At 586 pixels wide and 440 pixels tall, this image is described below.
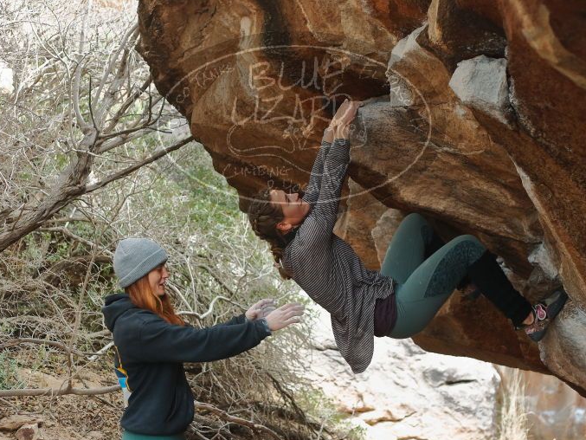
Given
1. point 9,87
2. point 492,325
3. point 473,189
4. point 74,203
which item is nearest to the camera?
point 473,189

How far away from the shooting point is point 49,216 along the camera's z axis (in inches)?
229

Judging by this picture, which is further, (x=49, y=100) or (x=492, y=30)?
(x=49, y=100)

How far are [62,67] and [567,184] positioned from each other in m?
5.65

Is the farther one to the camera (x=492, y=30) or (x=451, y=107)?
(x=451, y=107)

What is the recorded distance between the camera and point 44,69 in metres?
6.95

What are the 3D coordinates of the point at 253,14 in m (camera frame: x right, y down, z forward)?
(-0.24, -1.23, 4.70)

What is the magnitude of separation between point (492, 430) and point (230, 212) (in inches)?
206

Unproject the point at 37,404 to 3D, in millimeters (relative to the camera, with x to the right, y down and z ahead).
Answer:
(-2147, 1554, 6622)

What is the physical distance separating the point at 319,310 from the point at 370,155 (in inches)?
212

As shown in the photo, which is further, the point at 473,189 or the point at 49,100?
the point at 49,100

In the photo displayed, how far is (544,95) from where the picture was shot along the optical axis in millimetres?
2716

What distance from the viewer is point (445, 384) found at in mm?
11512

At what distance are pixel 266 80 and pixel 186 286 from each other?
3.45 metres

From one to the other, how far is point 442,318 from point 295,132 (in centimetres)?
181

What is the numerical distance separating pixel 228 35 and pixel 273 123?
0.67 m

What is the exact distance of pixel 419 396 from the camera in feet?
36.9

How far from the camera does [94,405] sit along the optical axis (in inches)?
276

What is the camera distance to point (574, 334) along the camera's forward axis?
3.84 meters

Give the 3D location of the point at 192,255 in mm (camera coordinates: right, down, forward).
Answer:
(-1014, 363, 7942)

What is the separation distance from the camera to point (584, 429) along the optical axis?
40.0 ft

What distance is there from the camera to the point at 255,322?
3.42m

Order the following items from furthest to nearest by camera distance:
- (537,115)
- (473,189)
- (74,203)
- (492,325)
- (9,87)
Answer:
1. (9,87)
2. (74,203)
3. (492,325)
4. (473,189)
5. (537,115)
